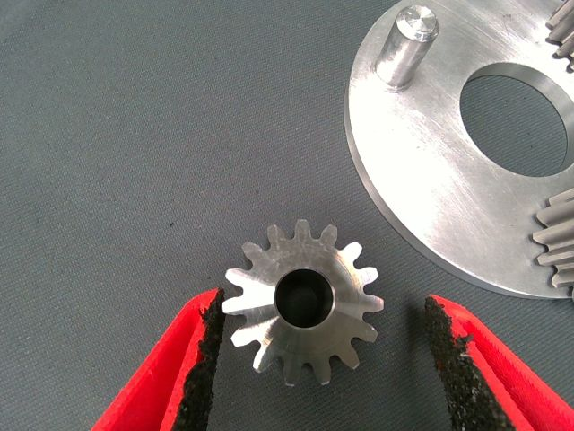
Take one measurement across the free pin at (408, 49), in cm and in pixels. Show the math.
True size ≈ 1.4 cm
Endpoints: (388, 37), (422, 58)
Size in the image = √((422 - 388)² + (58 - 37)²) = 40 px
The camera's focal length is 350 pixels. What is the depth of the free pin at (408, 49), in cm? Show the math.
Depth = focal length × true size / size in the image = 350 × 1.4 / 40 = 12.2 cm
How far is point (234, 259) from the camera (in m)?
0.12
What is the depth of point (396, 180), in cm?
12.2
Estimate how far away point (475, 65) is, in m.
0.14
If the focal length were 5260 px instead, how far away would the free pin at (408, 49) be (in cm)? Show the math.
Depth = focal length × true size / size in the image = 5260 × 1.4 / 40 = 184.1 cm
